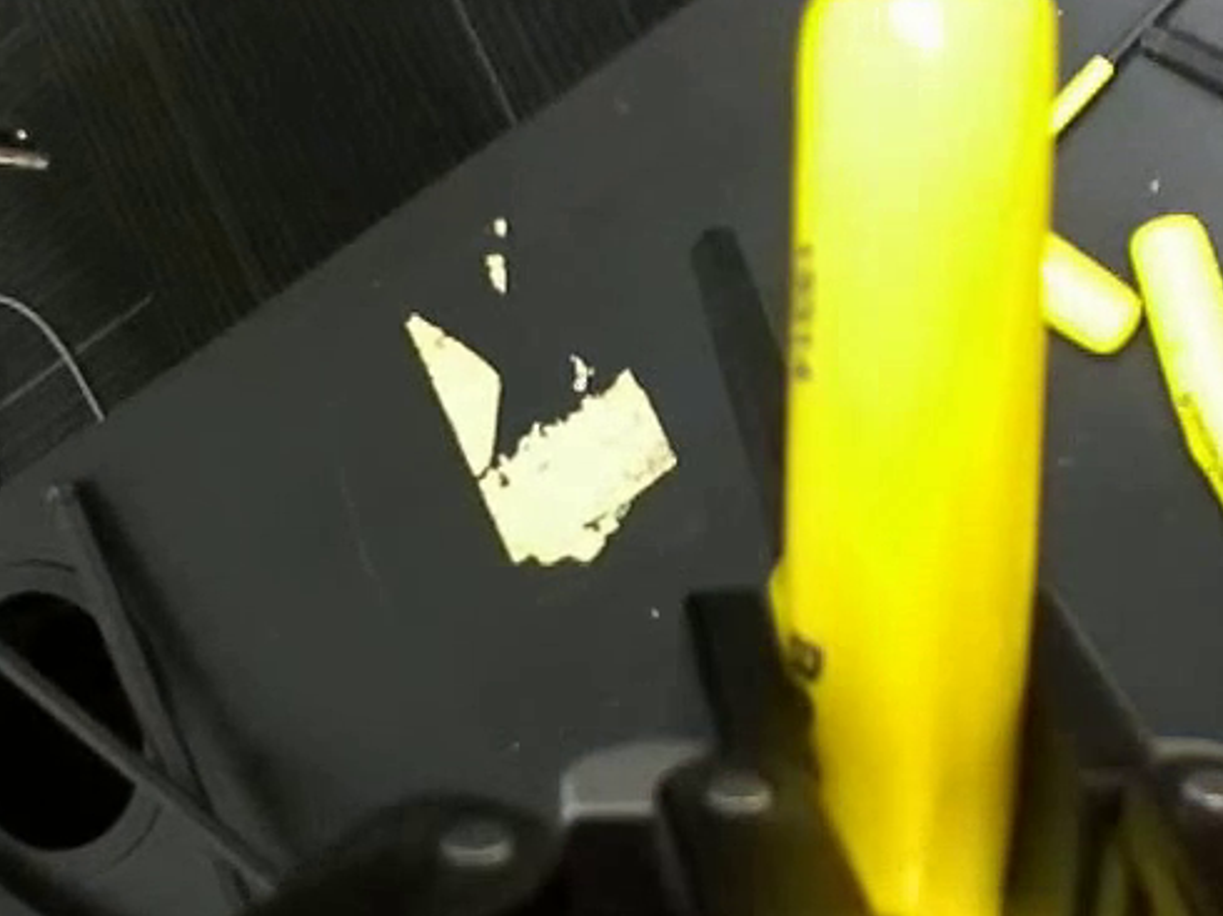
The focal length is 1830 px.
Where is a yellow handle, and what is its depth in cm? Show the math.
Location: (924, 53)
Edge pixels: (786, 495), (1036, 506)
Span in pixels = √((1036 - 786)² + (506 - 495)²) = 250 px
Actual span ≈ 2.0 cm
Depth = focal length · actual span / span in pixels = 1830 · 2.0 / 250 = 14.6 cm
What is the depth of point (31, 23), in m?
1.437
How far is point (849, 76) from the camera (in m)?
0.138
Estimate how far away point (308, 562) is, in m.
0.466
